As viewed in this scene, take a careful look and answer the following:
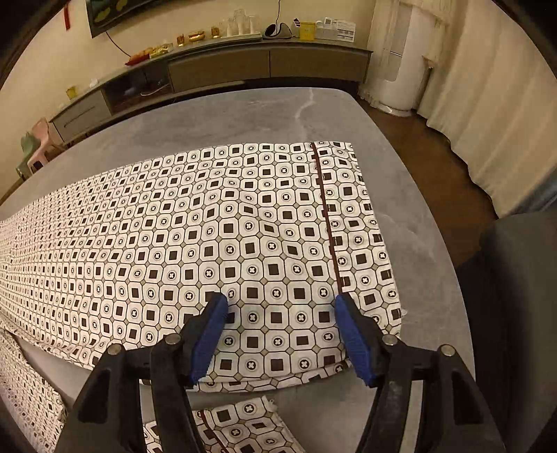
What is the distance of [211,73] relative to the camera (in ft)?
3.511

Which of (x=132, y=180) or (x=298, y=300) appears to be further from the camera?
(x=132, y=180)

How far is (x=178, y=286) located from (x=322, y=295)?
3.49 inches

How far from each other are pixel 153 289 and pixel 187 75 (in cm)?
155.8

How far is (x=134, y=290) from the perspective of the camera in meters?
0.117

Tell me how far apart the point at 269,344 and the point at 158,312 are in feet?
0.234

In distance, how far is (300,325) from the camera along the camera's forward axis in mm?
112

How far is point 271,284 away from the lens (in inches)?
4.82

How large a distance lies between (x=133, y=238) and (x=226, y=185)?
0.086 meters

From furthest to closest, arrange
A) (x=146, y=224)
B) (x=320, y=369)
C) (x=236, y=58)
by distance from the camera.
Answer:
(x=236, y=58), (x=146, y=224), (x=320, y=369)

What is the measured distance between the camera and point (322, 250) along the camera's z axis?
0.138m

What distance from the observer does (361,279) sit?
0.127 m

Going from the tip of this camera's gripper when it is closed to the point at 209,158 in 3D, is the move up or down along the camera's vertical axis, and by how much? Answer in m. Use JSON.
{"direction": "up", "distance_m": 0.111}

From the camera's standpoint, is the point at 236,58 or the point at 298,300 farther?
the point at 236,58

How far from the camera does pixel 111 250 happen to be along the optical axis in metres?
0.131

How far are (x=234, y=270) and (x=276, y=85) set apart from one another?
5.192ft

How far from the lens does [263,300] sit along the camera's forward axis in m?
0.118

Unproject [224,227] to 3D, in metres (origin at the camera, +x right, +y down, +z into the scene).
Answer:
(-0.038, -0.007, 0.140)

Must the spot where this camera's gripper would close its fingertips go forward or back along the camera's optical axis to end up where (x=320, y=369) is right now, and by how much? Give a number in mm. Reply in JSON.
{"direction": "back", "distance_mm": 29}

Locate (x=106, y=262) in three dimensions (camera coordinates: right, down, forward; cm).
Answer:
(-13.9, 1.9, 12.6)

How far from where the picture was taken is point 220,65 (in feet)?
3.377

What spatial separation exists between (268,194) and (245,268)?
0.205 ft

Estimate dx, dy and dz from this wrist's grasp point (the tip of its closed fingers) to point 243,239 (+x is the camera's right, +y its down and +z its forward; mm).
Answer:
(-26, -36, 6)

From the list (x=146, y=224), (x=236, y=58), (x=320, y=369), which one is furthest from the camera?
(x=236, y=58)

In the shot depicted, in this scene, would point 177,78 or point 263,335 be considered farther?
point 177,78

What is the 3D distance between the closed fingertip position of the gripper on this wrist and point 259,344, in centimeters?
3.4

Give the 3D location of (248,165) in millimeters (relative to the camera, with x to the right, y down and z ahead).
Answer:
(-29, -63, 176)
